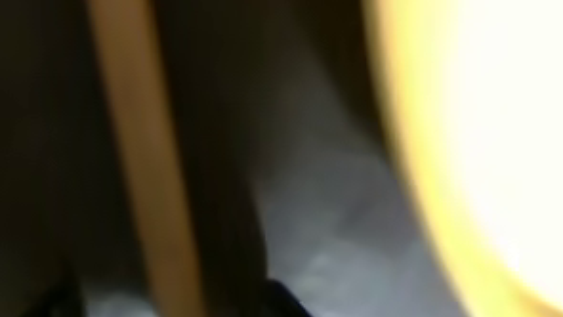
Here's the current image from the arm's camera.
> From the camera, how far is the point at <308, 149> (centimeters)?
around 9.1 cm
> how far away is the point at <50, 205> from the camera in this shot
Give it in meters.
around 0.085 m
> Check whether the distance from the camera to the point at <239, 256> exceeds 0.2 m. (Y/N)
N
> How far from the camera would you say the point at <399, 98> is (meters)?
around 0.089 m
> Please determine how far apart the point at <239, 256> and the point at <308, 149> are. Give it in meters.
around 0.019 m
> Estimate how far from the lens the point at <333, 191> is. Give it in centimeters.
around 9.5 cm
